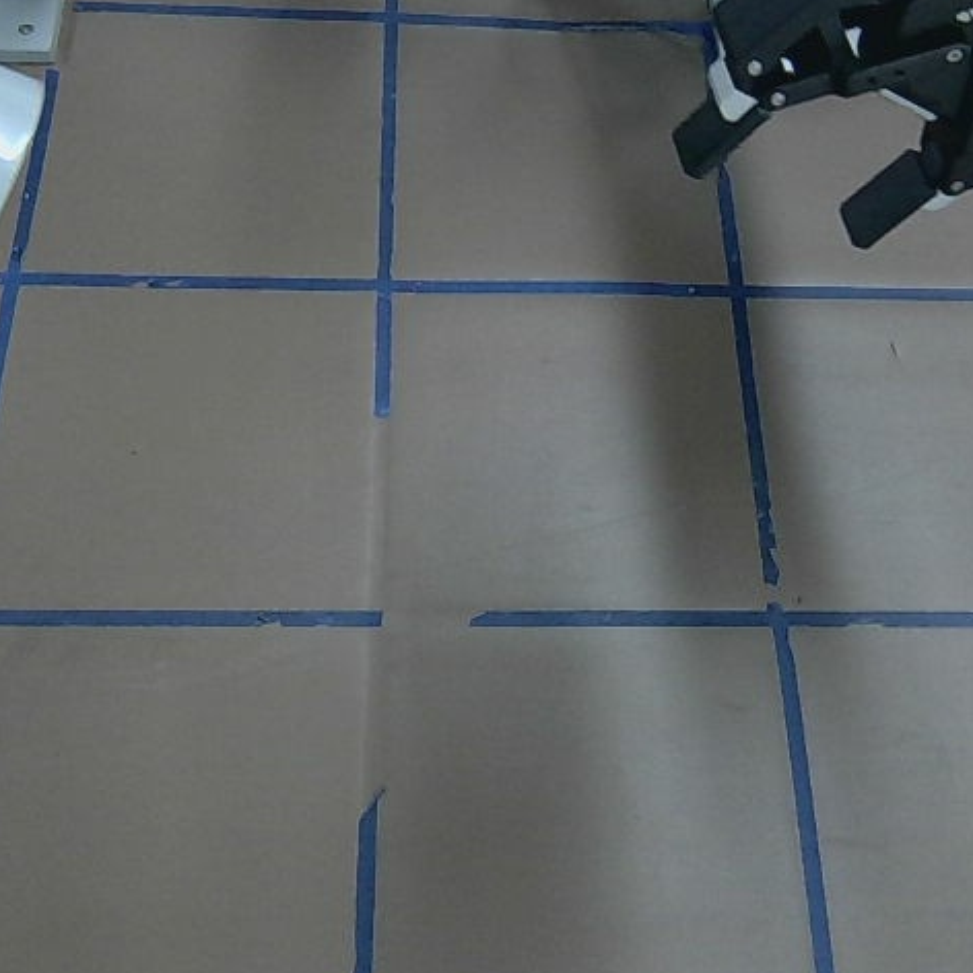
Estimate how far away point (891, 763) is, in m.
0.825
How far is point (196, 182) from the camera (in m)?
1.005
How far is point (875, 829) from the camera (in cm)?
80.4
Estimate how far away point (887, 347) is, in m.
0.963
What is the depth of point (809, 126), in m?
1.051
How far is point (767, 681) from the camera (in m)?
0.841
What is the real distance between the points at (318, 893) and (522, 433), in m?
0.305
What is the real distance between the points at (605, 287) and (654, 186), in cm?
9.6
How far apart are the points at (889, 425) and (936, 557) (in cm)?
9.5
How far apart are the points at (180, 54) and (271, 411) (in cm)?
31.3
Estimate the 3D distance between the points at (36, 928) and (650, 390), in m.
0.482
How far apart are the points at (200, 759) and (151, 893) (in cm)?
7.5
